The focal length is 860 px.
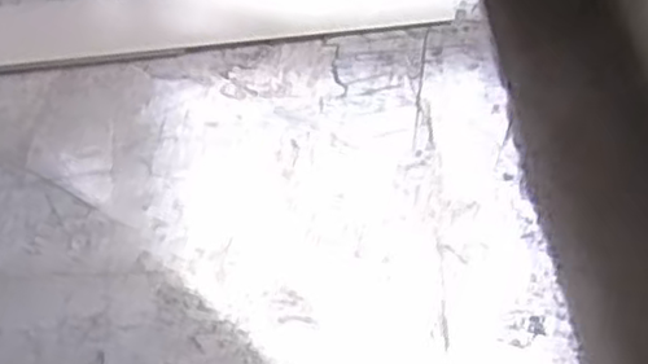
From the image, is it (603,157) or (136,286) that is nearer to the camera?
(136,286)

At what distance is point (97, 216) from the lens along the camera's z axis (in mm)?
655

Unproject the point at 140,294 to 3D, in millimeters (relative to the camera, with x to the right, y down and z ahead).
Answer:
(-135, 82, 628)

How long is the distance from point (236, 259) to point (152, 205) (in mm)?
80

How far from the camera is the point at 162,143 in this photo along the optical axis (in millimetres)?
688

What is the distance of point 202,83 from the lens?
717mm

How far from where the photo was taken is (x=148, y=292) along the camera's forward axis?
2.060 feet

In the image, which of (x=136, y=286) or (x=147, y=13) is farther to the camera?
(x=147, y=13)

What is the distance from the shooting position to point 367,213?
665 millimetres

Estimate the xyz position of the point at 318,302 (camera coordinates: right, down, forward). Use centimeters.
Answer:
(-0.6, 8.6, 63.1)

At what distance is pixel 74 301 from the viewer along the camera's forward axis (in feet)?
2.046

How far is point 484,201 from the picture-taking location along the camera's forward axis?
2.190ft

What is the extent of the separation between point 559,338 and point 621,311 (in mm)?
66

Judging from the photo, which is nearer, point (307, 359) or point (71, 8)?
point (307, 359)

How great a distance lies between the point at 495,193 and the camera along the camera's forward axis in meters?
0.672

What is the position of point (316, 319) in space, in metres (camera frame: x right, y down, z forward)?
(-0.007, 0.097, 0.625)

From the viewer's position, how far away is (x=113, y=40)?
70.7 cm

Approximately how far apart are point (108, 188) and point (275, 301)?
161mm

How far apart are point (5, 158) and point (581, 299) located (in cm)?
45.8

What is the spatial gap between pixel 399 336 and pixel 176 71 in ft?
0.933

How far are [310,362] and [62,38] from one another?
34.0cm
